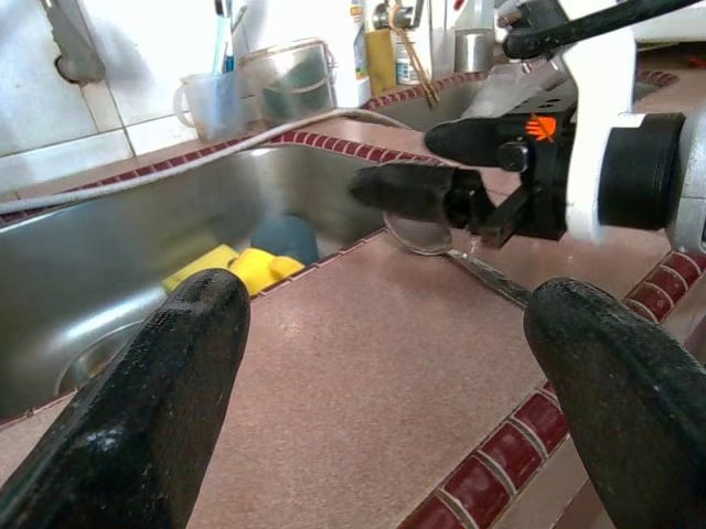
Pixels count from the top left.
I want to know how far the surface at column 76, row 359 is from the camera. No need to be exact.
about 17 in
Give me the range from the camera to the surface at column 88, row 223. No need to be exact.
about 18 in
Which lies at the greater depth: the metal spoon at column 441, row 241 or the surface at column 594, row 463?
the metal spoon at column 441, row 241
How much distance separates the camera from the surface at column 702, row 324? No need to be exact.
about 11 in
What's the camera depth reading for the surface at column 179, row 354? No need to be exact.
about 3 in
